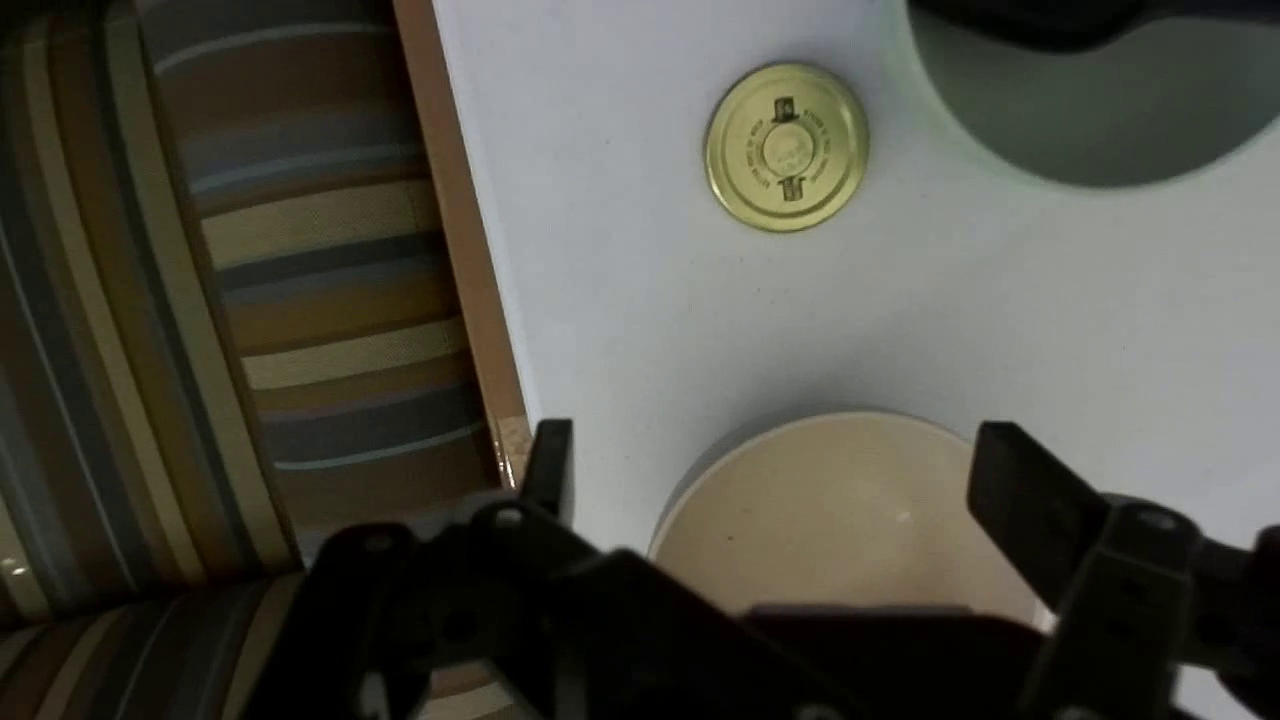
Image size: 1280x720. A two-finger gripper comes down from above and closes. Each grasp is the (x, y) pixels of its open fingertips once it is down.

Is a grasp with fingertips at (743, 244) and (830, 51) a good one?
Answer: Yes

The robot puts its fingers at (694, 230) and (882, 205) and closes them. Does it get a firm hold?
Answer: No

